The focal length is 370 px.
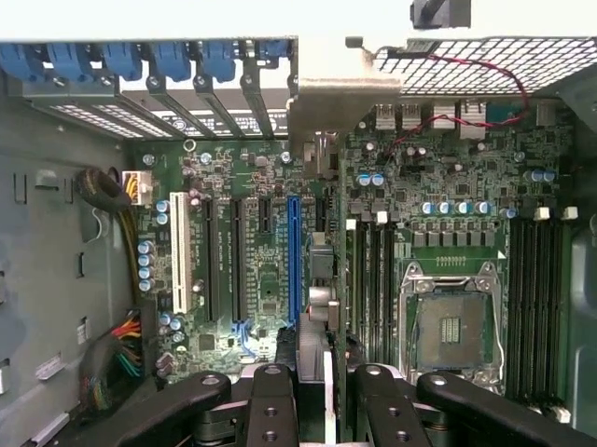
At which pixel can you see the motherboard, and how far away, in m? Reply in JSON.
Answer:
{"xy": [448, 234], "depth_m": 0.264}

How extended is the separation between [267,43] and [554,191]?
24.0 centimetres

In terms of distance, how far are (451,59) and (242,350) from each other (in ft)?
0.747

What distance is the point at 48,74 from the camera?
155mm

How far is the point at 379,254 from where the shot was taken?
0.881 ft

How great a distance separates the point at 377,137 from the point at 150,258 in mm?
186

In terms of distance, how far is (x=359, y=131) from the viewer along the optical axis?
0.265m

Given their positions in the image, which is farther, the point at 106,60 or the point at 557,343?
the point at 557,343

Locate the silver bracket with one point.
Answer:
(331,102)

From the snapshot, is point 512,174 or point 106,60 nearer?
point 106,60

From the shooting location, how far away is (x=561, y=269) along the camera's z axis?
0.268 metres

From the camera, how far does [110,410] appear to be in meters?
0.205

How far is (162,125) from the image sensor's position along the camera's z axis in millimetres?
220

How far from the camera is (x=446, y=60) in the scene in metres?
0.156

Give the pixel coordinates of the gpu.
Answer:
[319,279]

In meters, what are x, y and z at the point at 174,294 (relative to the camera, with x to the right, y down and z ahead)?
(-0.086, 0.047, 0.258)

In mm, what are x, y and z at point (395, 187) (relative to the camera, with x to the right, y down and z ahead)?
(71, -29, 268)

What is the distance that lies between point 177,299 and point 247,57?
6.79 inches

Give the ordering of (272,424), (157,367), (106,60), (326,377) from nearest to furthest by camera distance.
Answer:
1. (272,424)
2. (326,377)
3. (106,60)
4. (157,367)

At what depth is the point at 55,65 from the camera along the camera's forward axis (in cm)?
14.6
